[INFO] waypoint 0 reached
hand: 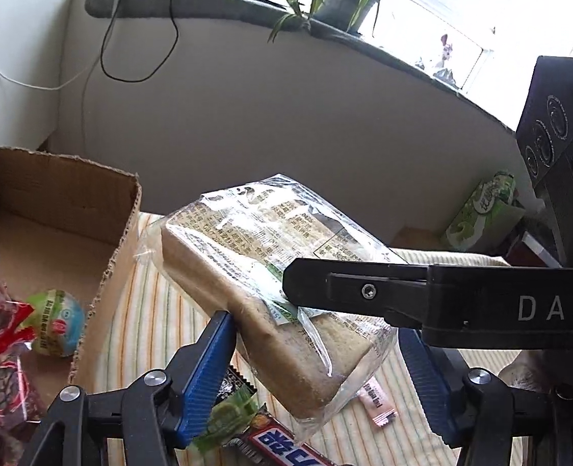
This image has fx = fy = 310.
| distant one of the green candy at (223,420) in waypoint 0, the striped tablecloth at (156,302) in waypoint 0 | The striped tablecloth |
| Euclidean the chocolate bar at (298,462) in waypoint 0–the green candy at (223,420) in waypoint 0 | 4.7 cm |
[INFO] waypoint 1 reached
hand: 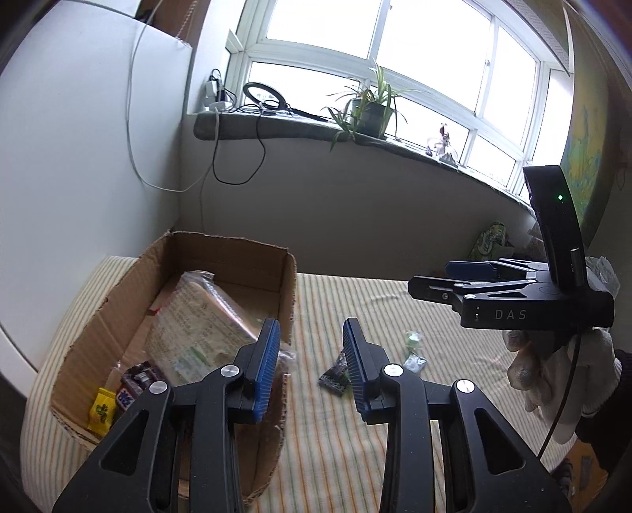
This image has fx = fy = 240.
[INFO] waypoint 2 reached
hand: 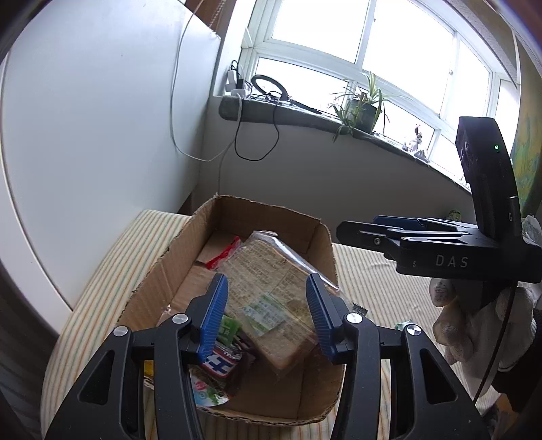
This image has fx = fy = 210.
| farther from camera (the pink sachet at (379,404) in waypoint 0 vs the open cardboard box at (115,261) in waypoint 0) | The pink sachet |
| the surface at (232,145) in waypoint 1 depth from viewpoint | 57.2 cm |
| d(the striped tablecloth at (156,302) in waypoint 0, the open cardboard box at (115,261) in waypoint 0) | 7.0 cm |
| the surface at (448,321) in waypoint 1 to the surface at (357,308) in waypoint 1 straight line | 15.7 cm |
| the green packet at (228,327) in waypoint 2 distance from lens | 15.4 cm |
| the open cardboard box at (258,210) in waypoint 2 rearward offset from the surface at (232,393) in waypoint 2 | 18.1 cm |
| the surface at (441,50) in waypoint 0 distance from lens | 71.4 cm |
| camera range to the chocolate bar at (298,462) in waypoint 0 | 13.6 cm |
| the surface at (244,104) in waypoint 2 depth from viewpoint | 56.9 cm |
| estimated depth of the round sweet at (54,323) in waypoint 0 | 13.8 cm |
